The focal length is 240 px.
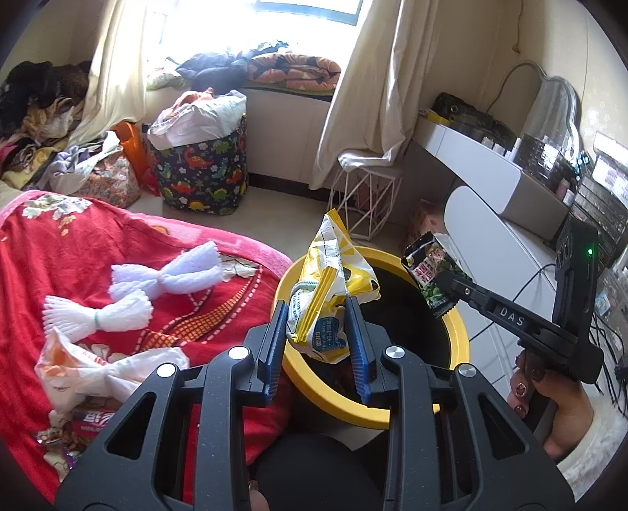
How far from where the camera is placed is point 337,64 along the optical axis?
1.04m

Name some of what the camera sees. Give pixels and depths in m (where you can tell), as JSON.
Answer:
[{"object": "plastic bag", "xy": [90, 369]}, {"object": "white wire stool", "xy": [365, 196]}, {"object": "yellow bin", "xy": [457, 326], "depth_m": 0.293}, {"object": "crumpled yellow-and-white snack bag", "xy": [328, 293], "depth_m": 0.102}, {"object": "dinosaur-print basket", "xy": [204, 173], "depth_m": 1.015}, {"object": "dark green snack wrapper", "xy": [429, 271], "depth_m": 0.214}]

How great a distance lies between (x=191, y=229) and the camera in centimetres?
36.2

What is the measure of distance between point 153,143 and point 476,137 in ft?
5.15

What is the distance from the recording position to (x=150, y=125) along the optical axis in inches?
46.47

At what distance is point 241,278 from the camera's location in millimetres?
303

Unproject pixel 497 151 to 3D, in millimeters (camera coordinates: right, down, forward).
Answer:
(820, -440, 775)

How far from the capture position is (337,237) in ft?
0.56

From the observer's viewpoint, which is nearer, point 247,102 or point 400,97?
point 400,97

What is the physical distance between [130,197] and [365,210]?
1431 millimetres

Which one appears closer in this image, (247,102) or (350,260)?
(350,260)

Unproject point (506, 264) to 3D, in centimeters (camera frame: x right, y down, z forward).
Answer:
(45.1, 3.4, 43.1)

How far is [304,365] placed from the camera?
0.691 feet

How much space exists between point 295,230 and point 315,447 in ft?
3.76

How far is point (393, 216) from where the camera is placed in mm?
1482

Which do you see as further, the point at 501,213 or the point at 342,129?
the point at 342,129

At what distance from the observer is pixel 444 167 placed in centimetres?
127.7

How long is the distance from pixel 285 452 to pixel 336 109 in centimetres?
125.8
